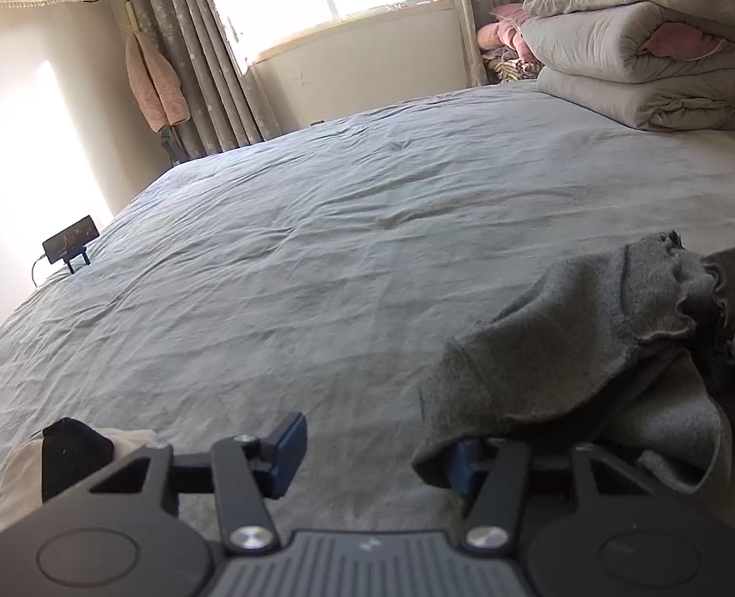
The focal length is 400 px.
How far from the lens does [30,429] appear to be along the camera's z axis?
1.061 feet

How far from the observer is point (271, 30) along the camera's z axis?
83.34 inches

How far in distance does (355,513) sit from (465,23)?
8.002 feet

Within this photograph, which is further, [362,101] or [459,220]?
[362,101]

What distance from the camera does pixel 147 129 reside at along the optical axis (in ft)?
7.22

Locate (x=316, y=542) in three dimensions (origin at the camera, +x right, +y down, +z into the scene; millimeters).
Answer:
(-9, 42, 61)

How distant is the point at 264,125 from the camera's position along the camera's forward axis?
2316mm

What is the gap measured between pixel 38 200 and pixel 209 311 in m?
1.88

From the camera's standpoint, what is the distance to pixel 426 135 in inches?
31.81

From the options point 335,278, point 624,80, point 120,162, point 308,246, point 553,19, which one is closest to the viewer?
point 335,278

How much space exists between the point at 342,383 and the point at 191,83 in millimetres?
2600

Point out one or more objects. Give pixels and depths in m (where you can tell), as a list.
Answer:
- stand (75, 252): 0.859 m
- crumpled grey garment (616, 355)
- blue-grey bed sheet (294, 268): 0.431 m

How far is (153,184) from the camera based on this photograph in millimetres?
1463

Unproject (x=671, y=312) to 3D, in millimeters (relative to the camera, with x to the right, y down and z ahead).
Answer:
(131, 4, 138)

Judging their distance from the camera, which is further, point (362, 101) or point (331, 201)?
point (362, 101)

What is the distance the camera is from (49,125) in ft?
4.94

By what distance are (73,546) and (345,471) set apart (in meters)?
0.17

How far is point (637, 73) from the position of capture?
1.679 ft
